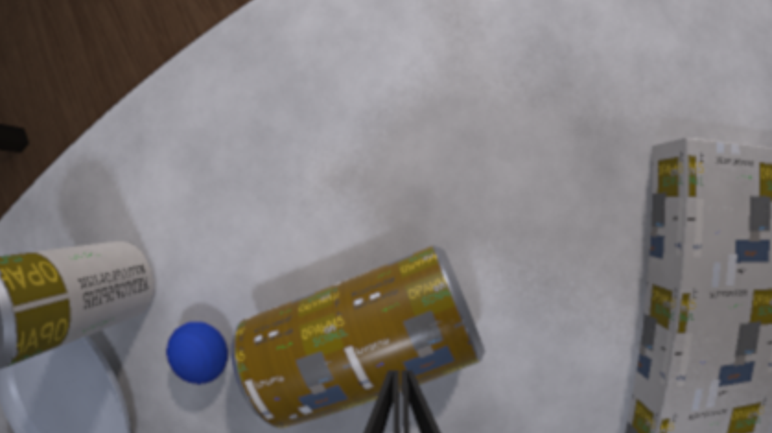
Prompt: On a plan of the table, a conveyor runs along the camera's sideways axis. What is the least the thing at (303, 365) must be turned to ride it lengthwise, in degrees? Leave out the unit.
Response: 22

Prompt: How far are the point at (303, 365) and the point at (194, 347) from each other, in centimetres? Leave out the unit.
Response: 8.0

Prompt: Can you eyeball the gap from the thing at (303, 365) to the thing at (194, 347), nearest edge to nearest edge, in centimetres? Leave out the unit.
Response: 2.1

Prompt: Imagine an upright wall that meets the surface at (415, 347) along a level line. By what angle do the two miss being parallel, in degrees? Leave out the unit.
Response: 82

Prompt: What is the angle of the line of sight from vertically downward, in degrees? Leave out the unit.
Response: 5

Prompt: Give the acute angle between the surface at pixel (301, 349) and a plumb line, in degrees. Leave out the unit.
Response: 67

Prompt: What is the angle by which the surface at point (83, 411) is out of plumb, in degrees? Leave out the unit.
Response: 90

